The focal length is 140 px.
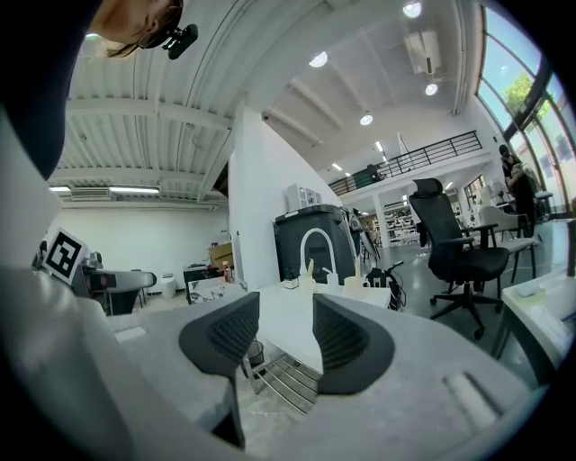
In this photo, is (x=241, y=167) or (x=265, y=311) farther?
(x=241, y=167)

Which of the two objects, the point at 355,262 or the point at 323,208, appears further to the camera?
the point at 355,262

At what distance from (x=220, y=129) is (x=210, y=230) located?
3281 mm

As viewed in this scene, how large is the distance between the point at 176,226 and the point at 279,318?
4.413m

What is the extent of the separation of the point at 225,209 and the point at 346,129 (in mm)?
6069

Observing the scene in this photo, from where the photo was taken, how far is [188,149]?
1905mm

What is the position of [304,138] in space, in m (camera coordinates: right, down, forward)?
(0.835, -4.145, 5.665)

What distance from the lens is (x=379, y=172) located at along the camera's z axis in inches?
190.03

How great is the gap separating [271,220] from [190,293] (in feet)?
2.792

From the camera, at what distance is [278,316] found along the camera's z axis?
1.668ft

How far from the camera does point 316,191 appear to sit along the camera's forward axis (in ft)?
10.500

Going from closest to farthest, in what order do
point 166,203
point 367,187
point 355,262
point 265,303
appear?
point 265,303 < point 355,262 < point 166,203 < point 367,187

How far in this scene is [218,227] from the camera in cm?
418.1

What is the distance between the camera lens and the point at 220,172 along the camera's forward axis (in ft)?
7.894

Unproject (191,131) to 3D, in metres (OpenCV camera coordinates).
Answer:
(-1.433, -1.445, 1.540)

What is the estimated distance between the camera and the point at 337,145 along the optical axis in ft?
17.895

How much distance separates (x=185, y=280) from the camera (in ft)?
4.893

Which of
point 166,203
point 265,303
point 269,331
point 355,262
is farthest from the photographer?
point 166,203

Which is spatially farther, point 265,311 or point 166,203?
point 166,203

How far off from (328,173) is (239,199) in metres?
6.280

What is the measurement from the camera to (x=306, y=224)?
1.027 meters

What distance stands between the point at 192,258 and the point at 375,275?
4.370 m

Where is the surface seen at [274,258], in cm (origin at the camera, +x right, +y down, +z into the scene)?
(-9.9, 26.6, 112.1)
